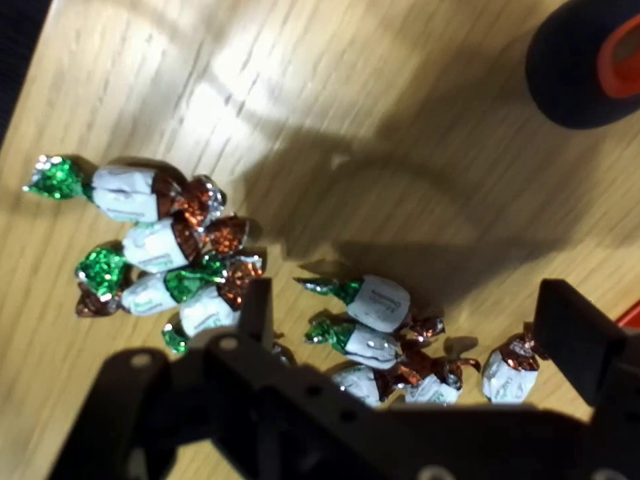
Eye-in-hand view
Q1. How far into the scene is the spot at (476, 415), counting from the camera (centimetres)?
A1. 9.5

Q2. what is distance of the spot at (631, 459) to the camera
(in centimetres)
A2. 7.4

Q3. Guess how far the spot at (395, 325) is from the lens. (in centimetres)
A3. 20.2

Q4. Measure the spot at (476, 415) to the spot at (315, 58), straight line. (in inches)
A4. 4.8

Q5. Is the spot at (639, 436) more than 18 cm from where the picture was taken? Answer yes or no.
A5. no

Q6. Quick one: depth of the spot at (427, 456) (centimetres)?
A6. 7.3

